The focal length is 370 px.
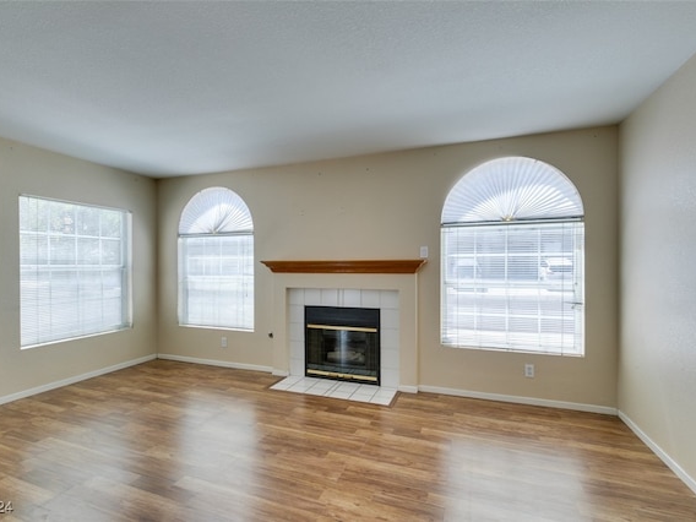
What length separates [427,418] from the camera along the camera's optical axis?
10.3 ft

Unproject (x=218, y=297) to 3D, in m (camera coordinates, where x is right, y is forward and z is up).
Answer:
(-1.71, 4.76, -0.48)

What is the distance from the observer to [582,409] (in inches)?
131

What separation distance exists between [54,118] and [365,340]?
348cm

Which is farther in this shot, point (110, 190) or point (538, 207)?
point (110, 190)

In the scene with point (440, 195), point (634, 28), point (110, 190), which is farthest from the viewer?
point (110, 190)

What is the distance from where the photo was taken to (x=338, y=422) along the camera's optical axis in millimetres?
3073

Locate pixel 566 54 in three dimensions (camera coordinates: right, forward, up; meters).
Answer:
(1.23, 2.11, 1.17)

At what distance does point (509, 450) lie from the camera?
262 cm

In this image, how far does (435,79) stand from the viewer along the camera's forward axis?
237 cm

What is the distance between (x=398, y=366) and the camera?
153 inches

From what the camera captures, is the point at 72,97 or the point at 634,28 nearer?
the point at 634,28

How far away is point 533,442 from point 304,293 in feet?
8.62

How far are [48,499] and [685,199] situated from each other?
413 cm

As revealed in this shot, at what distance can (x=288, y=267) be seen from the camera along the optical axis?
4.23 meters

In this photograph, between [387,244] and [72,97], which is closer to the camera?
[72,97]

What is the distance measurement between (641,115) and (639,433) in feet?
7.85

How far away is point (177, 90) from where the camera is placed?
96.3 inches

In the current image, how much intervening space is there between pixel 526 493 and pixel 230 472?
178cm

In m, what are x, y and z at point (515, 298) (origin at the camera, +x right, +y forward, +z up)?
(1.59, 3.55, -0.36)

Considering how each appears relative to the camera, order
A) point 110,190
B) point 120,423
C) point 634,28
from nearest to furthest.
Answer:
point 634,28
point 120,423
point 110,190

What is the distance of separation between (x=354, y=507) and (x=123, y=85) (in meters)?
2.95

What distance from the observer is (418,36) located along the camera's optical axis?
1.92 m
